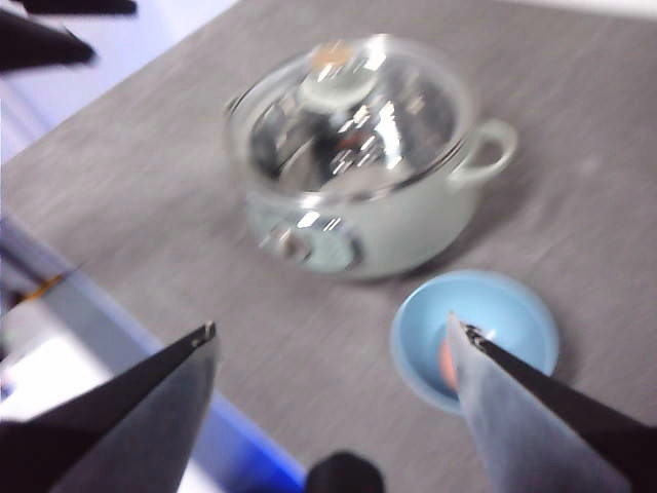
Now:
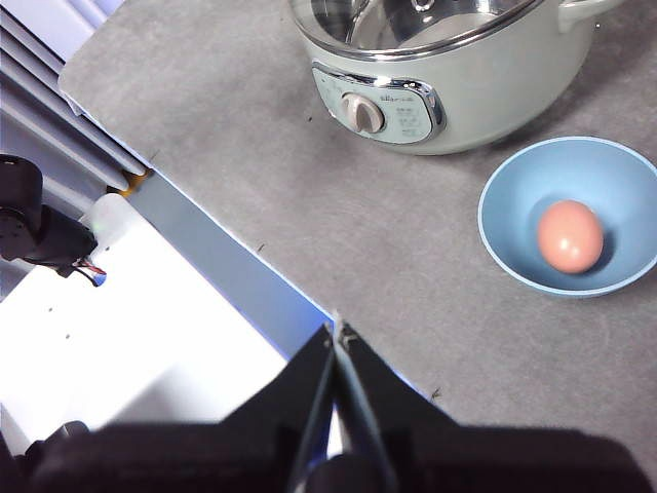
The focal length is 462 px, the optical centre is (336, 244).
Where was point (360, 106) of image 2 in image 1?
[288, 238]
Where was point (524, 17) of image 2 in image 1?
[424, 180]
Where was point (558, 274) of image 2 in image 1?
hidden
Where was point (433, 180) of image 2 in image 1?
[353, 302]
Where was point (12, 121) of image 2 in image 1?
out of view
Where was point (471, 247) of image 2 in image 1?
[387, 366]
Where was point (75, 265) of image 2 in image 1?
out of view
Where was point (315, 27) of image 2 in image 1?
[254, 169]
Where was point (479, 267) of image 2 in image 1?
[395, 385]
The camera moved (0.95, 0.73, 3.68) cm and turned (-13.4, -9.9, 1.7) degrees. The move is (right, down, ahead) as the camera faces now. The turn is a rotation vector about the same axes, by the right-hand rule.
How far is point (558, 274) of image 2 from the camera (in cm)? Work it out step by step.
In image 1: hidden, so can't triangulate
Estimated depth ≈ 34.5 cm
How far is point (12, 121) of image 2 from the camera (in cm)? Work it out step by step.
In image 1: out of view, so can't triangulate
Estimated depth ≈ 135.4 cm
